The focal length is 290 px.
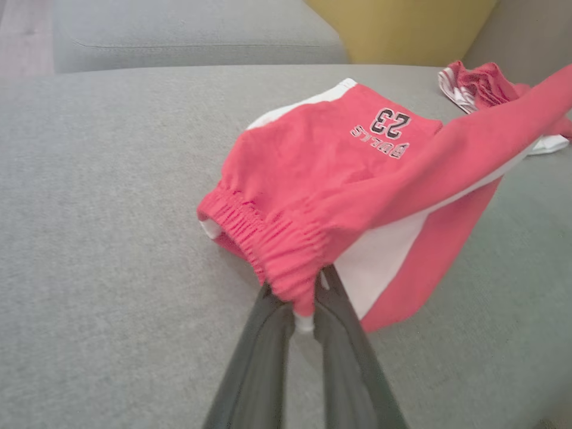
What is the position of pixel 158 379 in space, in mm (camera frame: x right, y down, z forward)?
(-69, 89, 155)

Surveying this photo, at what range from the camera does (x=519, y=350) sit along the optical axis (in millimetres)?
211

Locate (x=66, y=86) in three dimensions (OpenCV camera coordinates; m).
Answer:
(-0.228, -0.133, 0.311)

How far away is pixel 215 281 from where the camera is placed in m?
0.19

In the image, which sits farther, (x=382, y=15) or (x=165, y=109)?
(x=382, y=15)

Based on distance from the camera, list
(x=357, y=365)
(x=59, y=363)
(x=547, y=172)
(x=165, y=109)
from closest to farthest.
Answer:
(x=357, y=365) < (x=59, y=363) < (x=165, y=109) < (x=547, y=172)

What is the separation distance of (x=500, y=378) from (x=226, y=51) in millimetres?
593

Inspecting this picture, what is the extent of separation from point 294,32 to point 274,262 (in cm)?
64.1

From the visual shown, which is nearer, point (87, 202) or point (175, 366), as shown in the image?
point (175, 366)

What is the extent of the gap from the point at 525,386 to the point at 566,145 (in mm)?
406

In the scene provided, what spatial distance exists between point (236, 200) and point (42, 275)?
0.420 ft

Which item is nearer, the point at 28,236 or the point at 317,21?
the point at 28,236

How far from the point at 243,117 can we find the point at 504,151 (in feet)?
0.78

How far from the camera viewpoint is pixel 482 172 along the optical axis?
0.12m

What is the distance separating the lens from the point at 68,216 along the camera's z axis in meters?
0.20

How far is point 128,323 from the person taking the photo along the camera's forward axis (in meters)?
0.17

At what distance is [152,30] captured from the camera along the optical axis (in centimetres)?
49.0

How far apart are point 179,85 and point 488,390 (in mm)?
407

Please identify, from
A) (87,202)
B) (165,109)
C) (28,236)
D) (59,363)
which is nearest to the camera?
(59,363)

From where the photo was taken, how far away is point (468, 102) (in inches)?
15.90

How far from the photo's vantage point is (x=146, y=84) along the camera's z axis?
0.33m

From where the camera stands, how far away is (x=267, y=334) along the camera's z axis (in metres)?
0.07

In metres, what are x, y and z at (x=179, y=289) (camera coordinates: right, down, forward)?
(-0.067, 0.047, 0.185)
